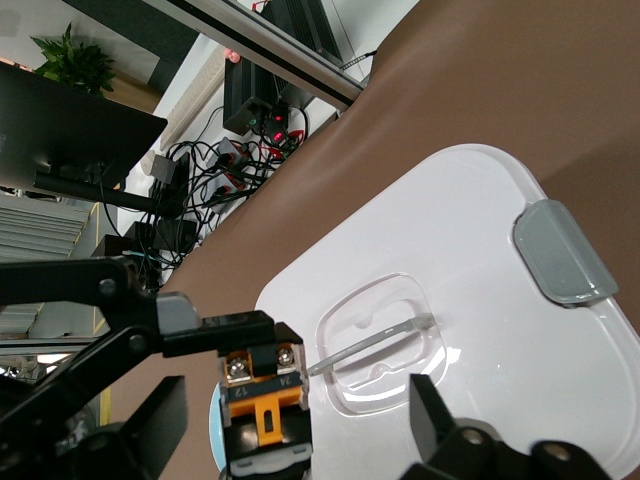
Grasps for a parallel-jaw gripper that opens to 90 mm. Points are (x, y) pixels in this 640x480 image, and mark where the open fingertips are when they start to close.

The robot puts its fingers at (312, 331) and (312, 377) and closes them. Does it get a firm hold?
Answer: No

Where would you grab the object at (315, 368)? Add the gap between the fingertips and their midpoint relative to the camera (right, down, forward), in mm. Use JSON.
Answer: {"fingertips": [[355, 333], [364, 368]], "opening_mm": 29, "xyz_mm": [31, 88, 314]}

